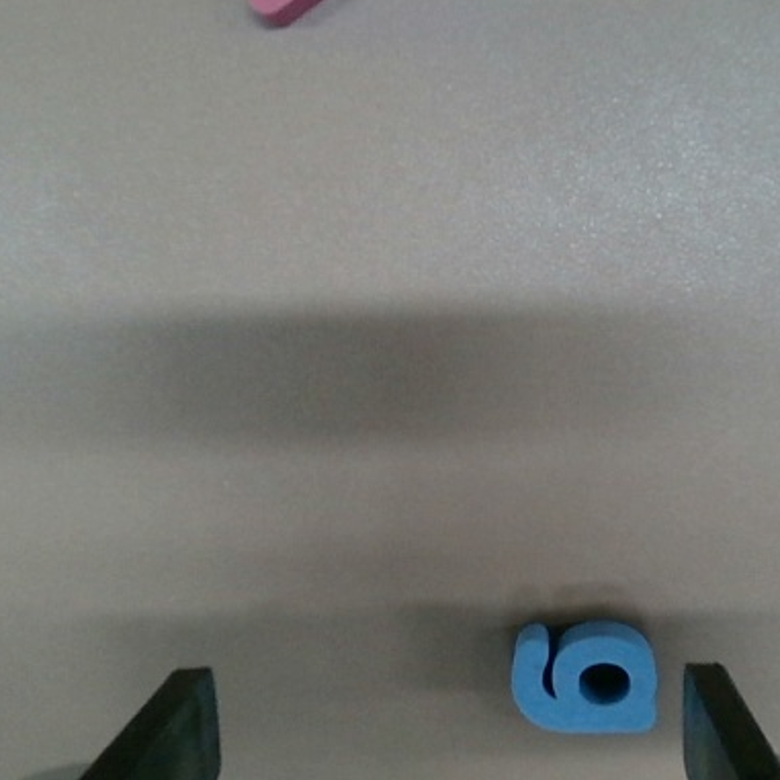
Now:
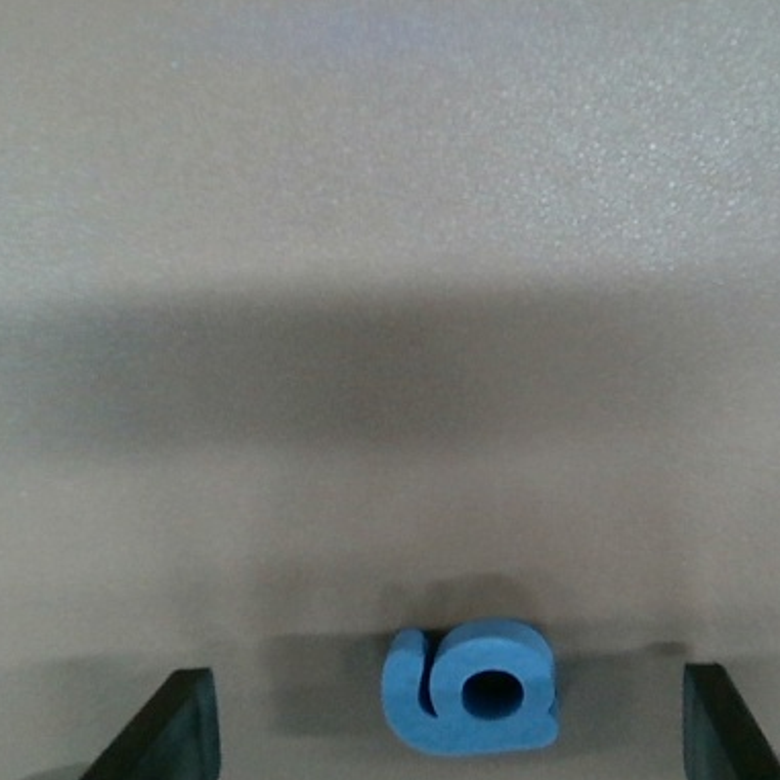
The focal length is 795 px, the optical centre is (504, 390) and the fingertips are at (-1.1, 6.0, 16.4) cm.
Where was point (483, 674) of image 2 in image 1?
[598, 666]
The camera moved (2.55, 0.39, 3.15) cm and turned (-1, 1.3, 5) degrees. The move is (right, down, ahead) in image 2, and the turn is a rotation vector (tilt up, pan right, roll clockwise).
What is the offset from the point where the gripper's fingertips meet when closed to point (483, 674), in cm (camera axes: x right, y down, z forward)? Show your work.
In image 1: (598, 666)
Lens distortion: small
Corrected for the turn = (598, 666) rotated by (1, -1.3, -5) degrees = (602, 641)
Parallax in x = 602 - 483 = 119 px
Pixels from centre = 602 - 504 = 98 px
Depth = (focal length * move right - pixels from centre * move ahead) / parallax = (795 * 2.55 - 98 * 3.15) / 119 = (2027.25 - 308.7) / 119 = 1718.55 / 119 = 14.4 cm
Right of the camera = (x - centre x) * depth / focal length = (483 - 504) * 14.4 / 795 = -0.4 cm
Down from the camera = (y - centre y) * depth / focal length = (674 - 390) * 14.4 / 795 = 5.1 cm
Offset = (right, down, depth) - fingertips = (-0.4, 5.1, 14.4) - (-1.1, 6.0, 16.4) = (0.7, -0.9, -2.0) cm
Between the fingers? yes
